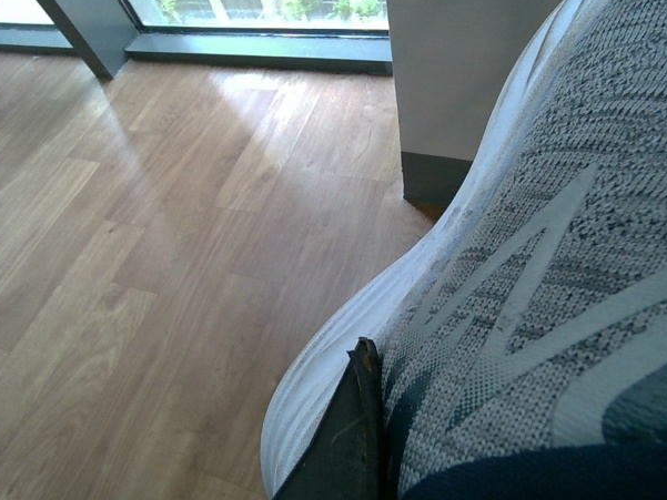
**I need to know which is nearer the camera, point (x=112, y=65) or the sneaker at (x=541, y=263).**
The sneaker at (x=541, y=263)

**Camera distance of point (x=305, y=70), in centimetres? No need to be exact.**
110 centimetres

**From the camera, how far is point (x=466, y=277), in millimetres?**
84 millimetres

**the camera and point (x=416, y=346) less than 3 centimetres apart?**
No

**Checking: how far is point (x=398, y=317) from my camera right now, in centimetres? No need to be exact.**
9 centimetres

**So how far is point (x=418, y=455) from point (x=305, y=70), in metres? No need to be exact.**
1.14 metres

